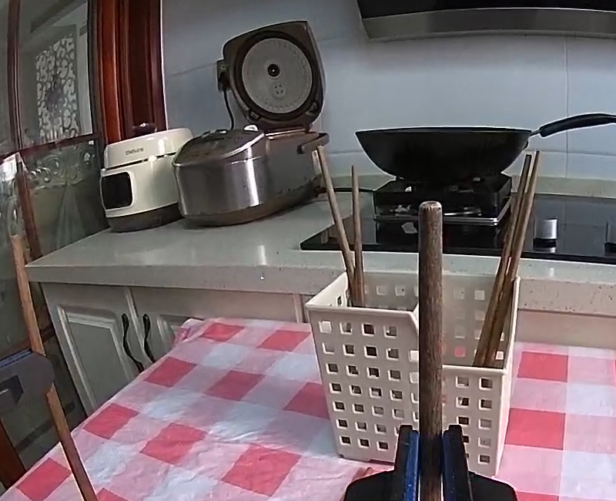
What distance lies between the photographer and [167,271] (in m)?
0.770

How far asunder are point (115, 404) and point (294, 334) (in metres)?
0.264

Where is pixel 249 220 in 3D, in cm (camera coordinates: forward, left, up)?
(97.8, 12.2, 6.2)

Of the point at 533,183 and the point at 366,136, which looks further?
the point at 366,136

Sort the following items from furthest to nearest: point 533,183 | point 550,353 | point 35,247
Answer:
point 35,247 > point 550,353 > point 533,183

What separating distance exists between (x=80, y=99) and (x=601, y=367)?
5.144ft

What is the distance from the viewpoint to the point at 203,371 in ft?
1.952

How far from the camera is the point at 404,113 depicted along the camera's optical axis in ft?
3.657

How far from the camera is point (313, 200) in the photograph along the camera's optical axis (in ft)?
3.644

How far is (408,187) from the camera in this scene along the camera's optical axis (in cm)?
78.8

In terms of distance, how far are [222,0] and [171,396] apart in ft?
3.835

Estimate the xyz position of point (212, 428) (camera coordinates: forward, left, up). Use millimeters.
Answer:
(469, 106, -179)

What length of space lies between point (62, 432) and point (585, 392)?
0.459 metres

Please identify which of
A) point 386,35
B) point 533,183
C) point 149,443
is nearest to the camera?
point 533,183

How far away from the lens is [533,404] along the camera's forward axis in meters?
0.411

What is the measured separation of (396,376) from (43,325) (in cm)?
128.7

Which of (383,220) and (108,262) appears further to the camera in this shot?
(108,262)

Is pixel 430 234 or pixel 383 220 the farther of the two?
pixel 383 220

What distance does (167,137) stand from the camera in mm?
1116

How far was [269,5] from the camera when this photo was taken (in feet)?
3.952

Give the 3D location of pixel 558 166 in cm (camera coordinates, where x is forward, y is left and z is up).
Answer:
(96.6, -55.4, 20.8)

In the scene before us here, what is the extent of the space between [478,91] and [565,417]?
2.746 feet

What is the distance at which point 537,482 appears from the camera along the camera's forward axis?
31.1 cm
